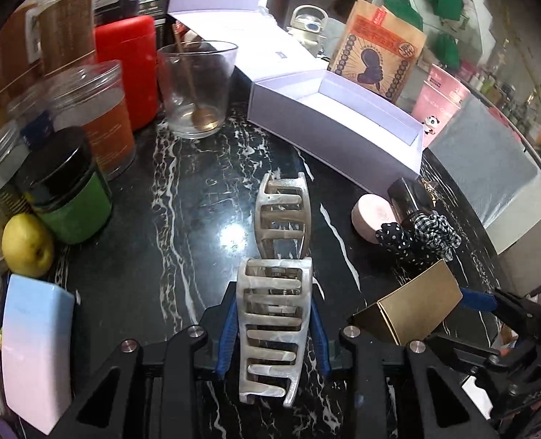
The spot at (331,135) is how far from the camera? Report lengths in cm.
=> 23cm
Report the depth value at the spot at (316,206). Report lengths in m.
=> 0.22m
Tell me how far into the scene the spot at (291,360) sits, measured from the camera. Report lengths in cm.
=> 9cm
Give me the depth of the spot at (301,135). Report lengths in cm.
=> 26cm
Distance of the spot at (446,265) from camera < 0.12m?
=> no
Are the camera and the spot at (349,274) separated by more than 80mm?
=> yes
